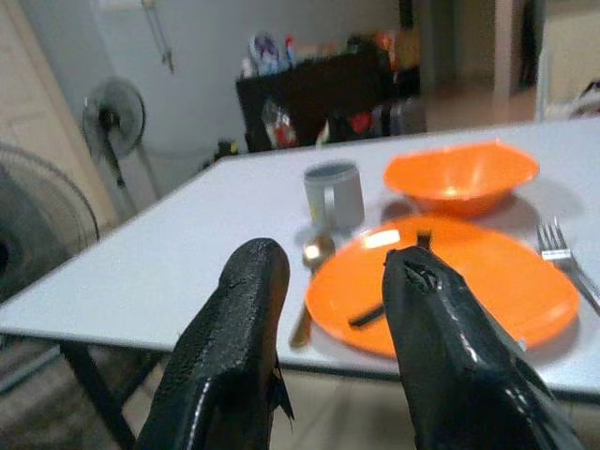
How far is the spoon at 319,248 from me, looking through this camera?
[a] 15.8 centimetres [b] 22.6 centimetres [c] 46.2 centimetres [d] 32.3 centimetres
c
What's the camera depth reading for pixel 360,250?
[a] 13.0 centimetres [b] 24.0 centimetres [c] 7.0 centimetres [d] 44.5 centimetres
d
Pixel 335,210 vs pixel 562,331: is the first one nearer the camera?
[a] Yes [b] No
b
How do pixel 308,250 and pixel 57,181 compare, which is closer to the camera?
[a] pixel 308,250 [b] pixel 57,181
a
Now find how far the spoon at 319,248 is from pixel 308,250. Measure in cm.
1.3 centimetres.
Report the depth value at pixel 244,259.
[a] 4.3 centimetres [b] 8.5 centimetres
b
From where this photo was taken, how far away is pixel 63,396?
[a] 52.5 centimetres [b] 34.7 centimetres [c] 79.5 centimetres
c
